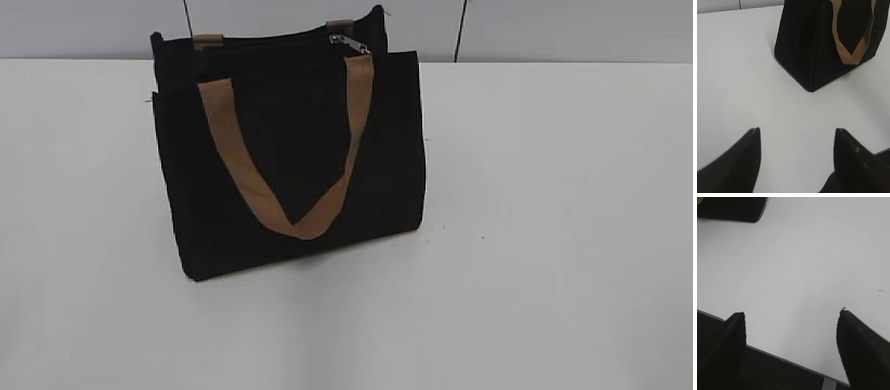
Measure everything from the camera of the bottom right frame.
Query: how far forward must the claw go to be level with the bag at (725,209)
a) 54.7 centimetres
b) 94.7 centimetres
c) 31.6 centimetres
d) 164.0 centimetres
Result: c
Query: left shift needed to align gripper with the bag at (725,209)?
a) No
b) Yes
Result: b
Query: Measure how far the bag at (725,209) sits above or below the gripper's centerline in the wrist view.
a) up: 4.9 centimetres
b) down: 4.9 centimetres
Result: a
